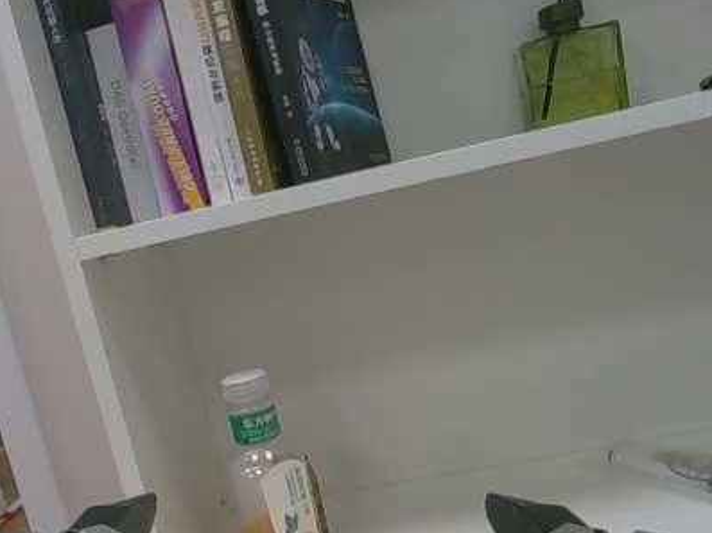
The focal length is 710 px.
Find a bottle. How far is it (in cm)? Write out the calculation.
Location: (573, 70)
Endpoints: (520, 68), (623, 54)
Span in the image = √((623 - 520)² + (68 - 54)²) = 104 px
Actual span ≈ 9.3 cm
Distance from the camera = focal length · actual span / span in the image = 710 · 9.3 / 104 = 63.5 cm
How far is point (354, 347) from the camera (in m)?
0.773
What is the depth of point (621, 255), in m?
0.721
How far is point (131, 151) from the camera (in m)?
0.593
